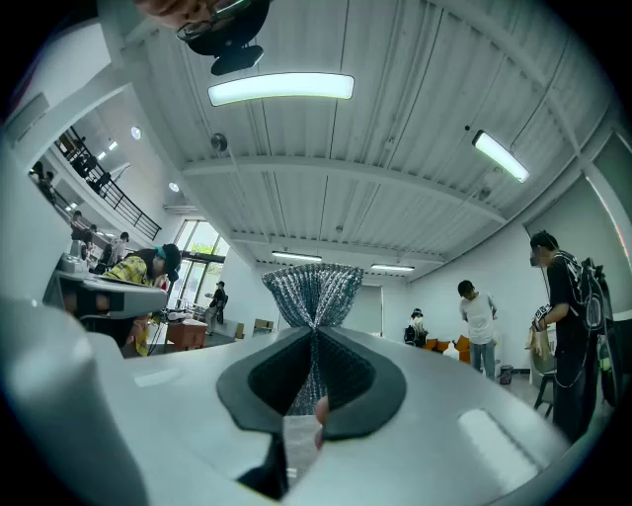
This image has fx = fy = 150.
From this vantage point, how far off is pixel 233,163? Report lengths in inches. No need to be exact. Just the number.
57
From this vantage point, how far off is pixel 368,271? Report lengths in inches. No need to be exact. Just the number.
191
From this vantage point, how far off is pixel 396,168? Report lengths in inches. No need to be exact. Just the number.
61
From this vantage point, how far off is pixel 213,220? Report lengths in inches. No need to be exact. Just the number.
99
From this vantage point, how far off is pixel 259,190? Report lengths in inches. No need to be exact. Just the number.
83
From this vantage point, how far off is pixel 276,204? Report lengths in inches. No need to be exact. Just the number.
93
